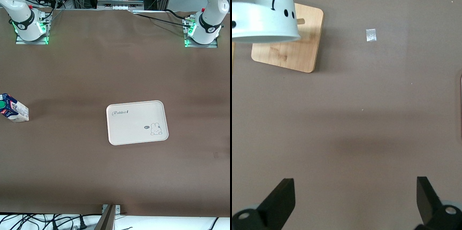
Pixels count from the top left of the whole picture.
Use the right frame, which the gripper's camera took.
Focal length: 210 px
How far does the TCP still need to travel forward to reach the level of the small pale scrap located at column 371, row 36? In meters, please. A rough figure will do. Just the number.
0.38

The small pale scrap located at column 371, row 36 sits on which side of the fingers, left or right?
right

